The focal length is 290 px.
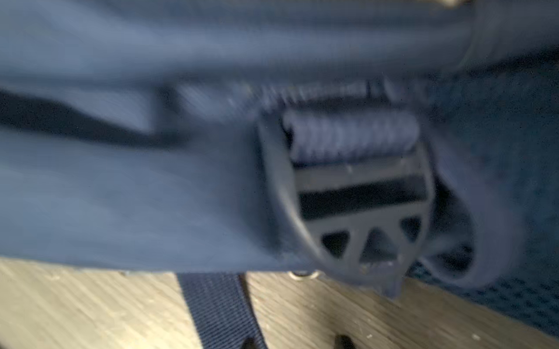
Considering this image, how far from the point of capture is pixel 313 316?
0.122 m

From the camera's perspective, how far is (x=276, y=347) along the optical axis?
12.3 cm

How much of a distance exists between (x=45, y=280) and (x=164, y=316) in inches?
2.94

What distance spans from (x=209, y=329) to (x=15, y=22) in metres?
0.117

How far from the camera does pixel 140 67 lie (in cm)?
5.4

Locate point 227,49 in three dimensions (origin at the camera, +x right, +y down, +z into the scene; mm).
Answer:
(-9, -21, 53)

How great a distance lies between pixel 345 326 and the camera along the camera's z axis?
0.386ft

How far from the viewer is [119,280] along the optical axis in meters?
0.151

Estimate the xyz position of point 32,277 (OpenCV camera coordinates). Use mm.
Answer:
(-131, 52, 166)

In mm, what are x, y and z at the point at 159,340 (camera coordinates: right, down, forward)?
(-54, 71, 137)

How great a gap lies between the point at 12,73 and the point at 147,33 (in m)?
0.028

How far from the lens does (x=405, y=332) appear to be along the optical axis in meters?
0.111

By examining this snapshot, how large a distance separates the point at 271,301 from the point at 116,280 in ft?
0.265

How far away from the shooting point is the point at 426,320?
0.362ft

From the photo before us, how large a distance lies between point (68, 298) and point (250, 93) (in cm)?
15.9

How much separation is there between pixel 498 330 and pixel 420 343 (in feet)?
0.095

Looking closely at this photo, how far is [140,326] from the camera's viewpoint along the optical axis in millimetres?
142

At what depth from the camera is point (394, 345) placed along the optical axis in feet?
0.365
